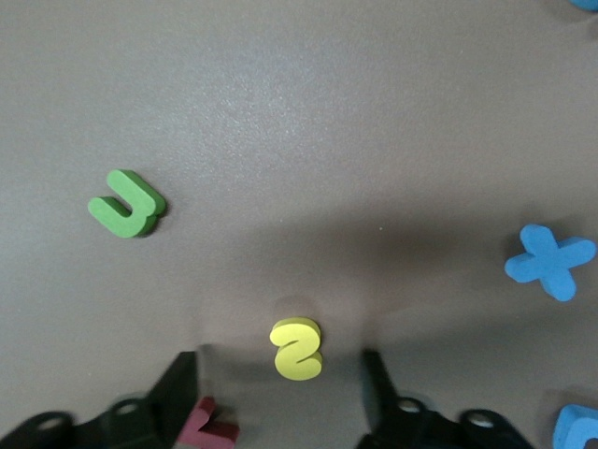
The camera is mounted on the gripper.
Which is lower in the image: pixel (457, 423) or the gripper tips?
Pixel (457, 423) is lower in the image.
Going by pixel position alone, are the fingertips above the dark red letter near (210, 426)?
Yes.
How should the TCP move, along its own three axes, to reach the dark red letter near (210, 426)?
The fingertips need to go 3.1 centimeters left, 2.6 centimeters down and 0.5 centimeters back.
